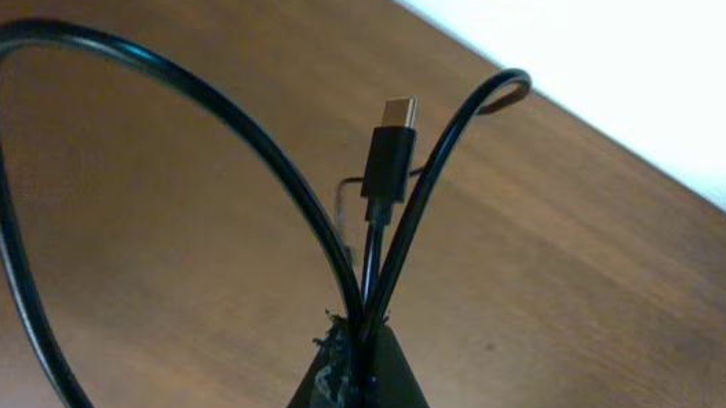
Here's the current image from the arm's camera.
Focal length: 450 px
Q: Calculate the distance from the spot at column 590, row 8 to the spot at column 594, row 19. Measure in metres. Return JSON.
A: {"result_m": 0.013}
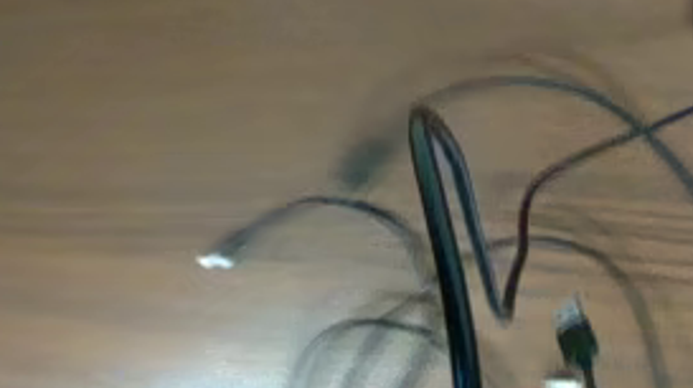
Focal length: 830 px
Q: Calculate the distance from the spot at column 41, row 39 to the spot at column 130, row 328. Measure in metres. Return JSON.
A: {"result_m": 0.200}
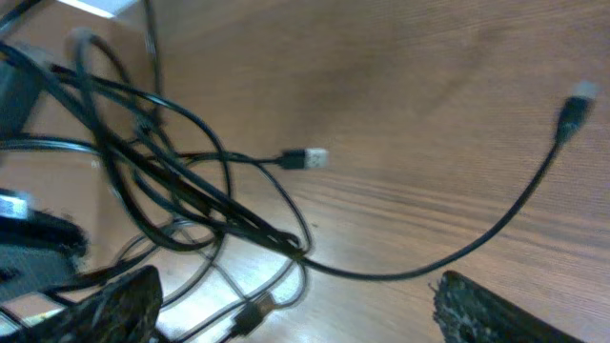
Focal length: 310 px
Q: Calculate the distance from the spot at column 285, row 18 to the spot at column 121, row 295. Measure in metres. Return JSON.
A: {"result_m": 0.427}
